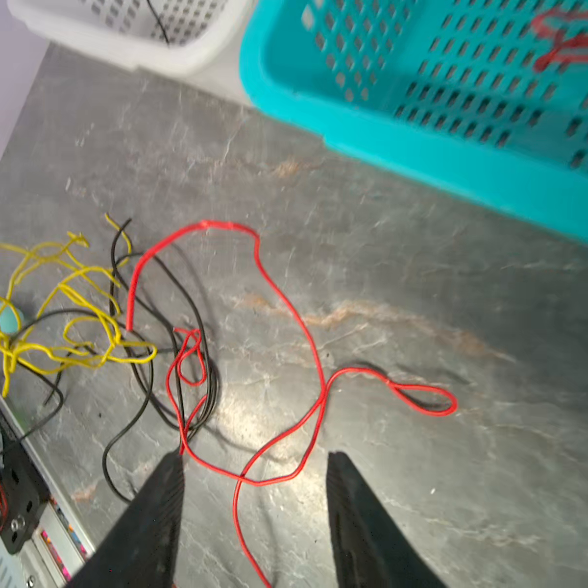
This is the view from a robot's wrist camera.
> my fingertips and the teal basket located at column 580, row 148: how far apart?
a: 226 mm
b: 104 mm
c: 1069 mm
d: 492 mm
a
